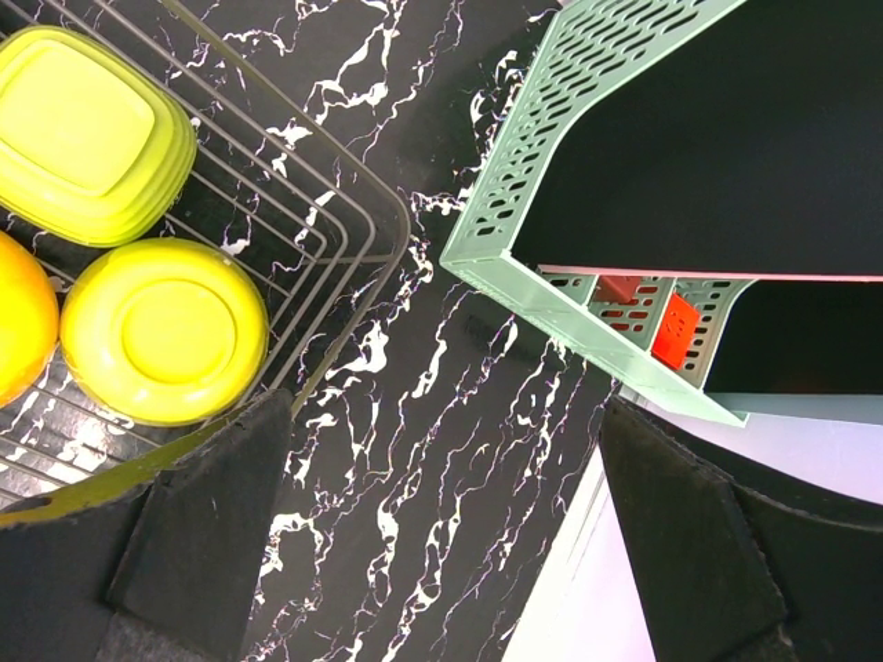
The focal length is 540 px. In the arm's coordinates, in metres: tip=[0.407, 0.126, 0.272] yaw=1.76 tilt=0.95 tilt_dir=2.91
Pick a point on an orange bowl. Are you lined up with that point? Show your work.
Orange bowl: at (29, 304)
Where the gripper would land if it went straight down: (263, 355)
Offset right in the picture ≈ -0.121 m
Offset up in the picture ≈ 0.033 m
Picture right, in the arm's axes = (cos(yaw), sin(yaw)) = (cos(1.76), sin(1.76)) = (-0.188, 0.982)
Picture up, in the arm's axes = (-sin(yaw), cos(yaw)) = (-0.982, -0.188)
Move = offset right × picture right + offset up × picture up = -0.121 × (-0.188, 0.982) + 0.033 × (-0.982, -0.188) = (-0.010, -0.125) m
New position = tip + move = (0.407, 0.126) + (-0.010, -0.125) = (0.397, 0.001) m
Length of the move = √((-0.010)² + (-0.125)²) = 0.125 m
Lined up (within 0.02 m)? 0.125 ≥ 0.02, so no
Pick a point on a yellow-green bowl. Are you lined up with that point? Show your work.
Yellow-green bowl: at (163, 320)
Where the gripper would land if it went straight down: (263, 355)
Offset right in the picture ≈ -0.063 m
Offset up in the picture ≈ 0.024 m
Picture right, in the arm's axes = (cos(yaw), sin(yaw)) = (cos(1.76), sin(1.76)) = (-0.188, 0.982)
Picture up, in the arm's axes = (-sin(yaw), cos(yaw)) = (-0.982, -0.188)
Move = offset right × picture right + offset up × picture up = -0.063 × (-0.188, 0.982) + 0.024 × (-0.982, -0.188) = (-0.012, -0.066) m
New position = tip + move = (0.407, 0.126) + (-0.012, -0.066) = (0.395, 0.060) m
Length of the move = √((-0.012)² + (-0.066)²) = 0.067 m
Lined up (within 0.02 m)? 0.067 ≥ 0.02, so no
